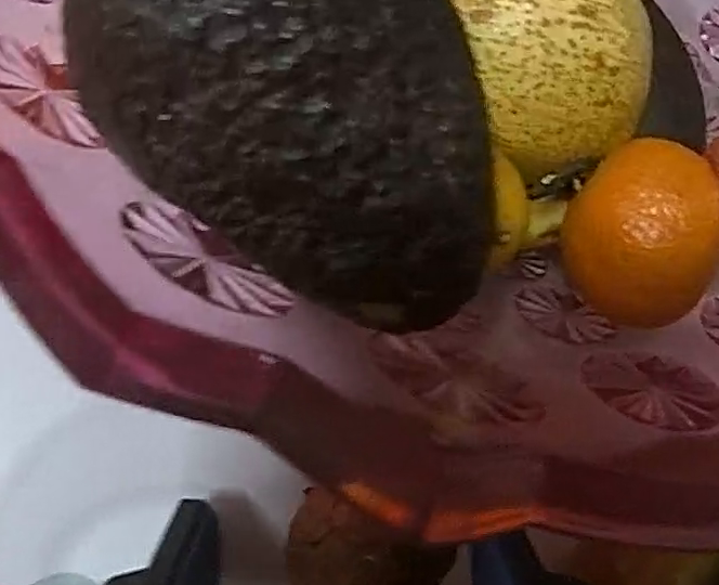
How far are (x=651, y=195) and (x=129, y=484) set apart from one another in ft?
0.371

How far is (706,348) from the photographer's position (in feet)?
0.401

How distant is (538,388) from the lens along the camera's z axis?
0.337 feet

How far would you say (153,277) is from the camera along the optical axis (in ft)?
0.240

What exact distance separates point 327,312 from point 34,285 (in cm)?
4.1

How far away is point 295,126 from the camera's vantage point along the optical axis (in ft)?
0.247

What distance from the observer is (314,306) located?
9.2 centimetres

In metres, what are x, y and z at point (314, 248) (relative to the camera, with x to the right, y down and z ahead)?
(-0.006, -0.005, 0.083)

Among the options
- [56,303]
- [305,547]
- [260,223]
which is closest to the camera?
[56,303]

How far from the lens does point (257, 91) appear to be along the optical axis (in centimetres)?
7.4

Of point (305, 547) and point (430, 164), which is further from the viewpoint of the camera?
point (305, 547)

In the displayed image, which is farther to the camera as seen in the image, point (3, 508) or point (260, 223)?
point (3, 508)

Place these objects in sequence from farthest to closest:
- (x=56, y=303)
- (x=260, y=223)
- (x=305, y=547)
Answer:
1. (x=305, y=547)
2. (x=260, y=223)
3. (x=56, y=303)

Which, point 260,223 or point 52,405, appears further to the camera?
point 52,405

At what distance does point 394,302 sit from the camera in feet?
0.293

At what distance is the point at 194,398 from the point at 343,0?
0.159ft

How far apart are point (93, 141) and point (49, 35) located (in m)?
0.030

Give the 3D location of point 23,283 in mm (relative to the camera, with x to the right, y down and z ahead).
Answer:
(-34, -1, 62)

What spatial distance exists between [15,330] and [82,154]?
51mm

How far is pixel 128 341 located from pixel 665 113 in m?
0.152

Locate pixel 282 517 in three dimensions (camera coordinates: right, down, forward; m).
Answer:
(-0.015, 0.045, 0.127)

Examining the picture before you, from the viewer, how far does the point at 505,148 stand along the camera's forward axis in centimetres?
12.8

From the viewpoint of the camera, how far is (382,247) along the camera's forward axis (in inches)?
3.25
